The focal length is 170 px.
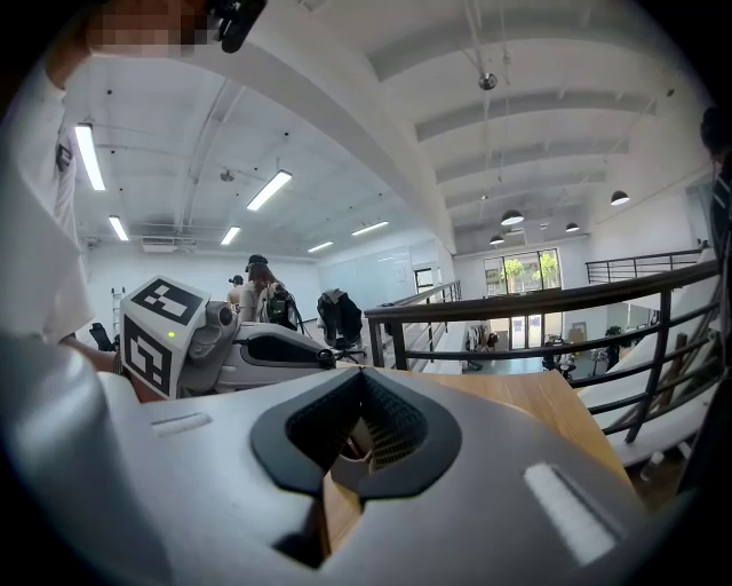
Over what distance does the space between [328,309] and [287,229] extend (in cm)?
456.0

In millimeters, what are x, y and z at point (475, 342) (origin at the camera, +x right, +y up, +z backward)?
(4189, -2065, -5900)

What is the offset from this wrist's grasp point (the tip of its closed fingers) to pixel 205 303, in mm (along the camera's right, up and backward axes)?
(-145, 39, -21)

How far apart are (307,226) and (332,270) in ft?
5.91

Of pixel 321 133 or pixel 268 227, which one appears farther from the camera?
pixel 268 227

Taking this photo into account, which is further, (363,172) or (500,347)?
(500,347)

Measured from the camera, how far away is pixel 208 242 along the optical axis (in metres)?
3.97

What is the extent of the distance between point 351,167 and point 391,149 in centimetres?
232.2

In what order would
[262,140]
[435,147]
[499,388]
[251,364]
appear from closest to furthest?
[251,364] → [499,388] → [262,140] → [435,147]

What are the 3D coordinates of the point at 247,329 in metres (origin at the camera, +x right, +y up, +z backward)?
(-0.131, -0.044, -0.166)

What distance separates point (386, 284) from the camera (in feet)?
18.30

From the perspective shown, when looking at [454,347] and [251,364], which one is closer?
[251,364]

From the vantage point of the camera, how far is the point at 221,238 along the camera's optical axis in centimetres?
424.2

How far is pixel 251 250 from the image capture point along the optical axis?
5037 mm

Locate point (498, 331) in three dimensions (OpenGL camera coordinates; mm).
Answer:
(5036, -1612, -5618)

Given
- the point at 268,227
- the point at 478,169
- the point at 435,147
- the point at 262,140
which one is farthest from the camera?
the point at 268,227

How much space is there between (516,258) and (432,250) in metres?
3.12

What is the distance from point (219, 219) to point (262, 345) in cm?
565.8

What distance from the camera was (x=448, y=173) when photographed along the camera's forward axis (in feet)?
11.03

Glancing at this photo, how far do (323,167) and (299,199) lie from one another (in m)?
1.30

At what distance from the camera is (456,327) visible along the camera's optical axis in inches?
124.71

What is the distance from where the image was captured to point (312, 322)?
20.100ft

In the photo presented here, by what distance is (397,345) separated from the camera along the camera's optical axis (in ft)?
2.67

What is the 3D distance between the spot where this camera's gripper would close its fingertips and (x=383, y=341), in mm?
895

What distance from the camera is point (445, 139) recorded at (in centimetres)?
240.2

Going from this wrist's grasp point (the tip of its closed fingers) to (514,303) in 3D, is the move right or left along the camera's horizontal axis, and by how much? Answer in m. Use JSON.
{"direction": "right", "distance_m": 0.583}

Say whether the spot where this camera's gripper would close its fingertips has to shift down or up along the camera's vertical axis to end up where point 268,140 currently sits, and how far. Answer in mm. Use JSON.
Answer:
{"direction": "up", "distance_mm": 2379}
